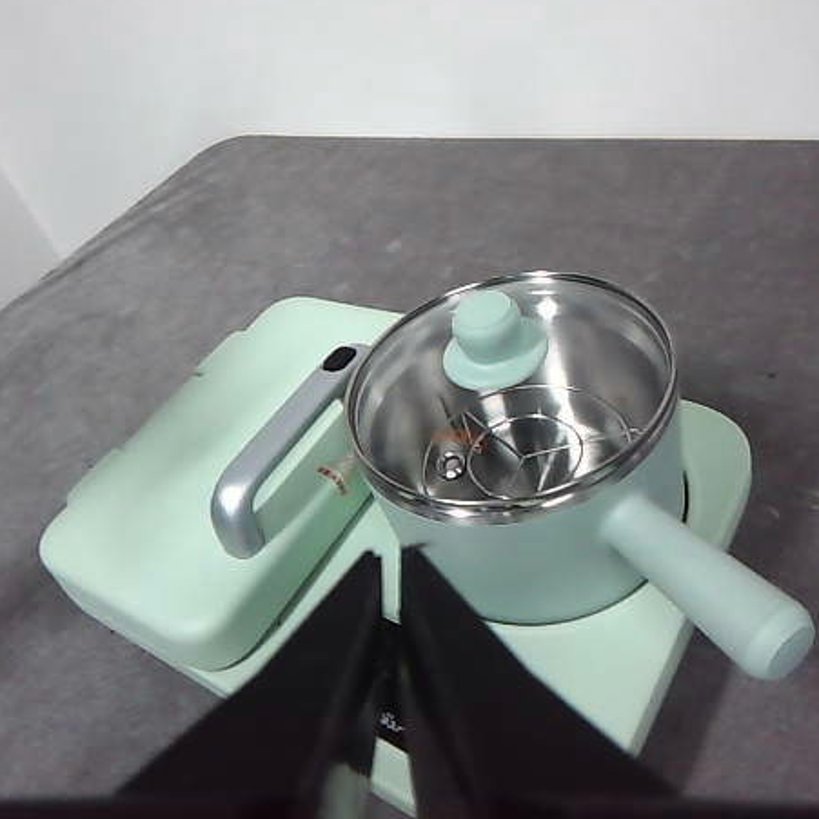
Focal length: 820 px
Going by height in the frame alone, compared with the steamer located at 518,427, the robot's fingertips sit lower.
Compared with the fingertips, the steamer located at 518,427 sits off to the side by 6.2 cm to the right.
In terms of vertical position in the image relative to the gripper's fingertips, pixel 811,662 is further down.
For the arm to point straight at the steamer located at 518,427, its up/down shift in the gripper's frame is 8.9 cm down.
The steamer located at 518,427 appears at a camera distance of 38.8 cm.
